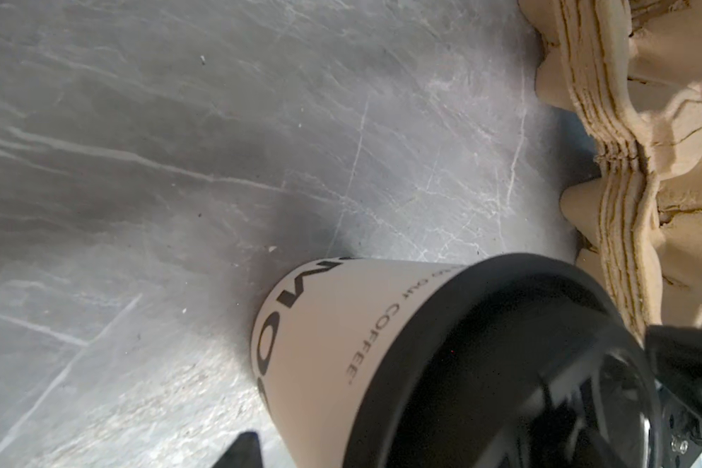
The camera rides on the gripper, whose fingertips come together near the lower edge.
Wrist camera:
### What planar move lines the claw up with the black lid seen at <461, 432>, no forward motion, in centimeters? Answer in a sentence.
To face the black lid seen at <461, 432> head-on, the hand should translate 0.7 cm to the right and 1.2 cm up.

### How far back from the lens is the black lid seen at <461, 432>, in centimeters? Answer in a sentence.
The camera is separated from the black lid seen at <461, 432> by 8.6 cm.

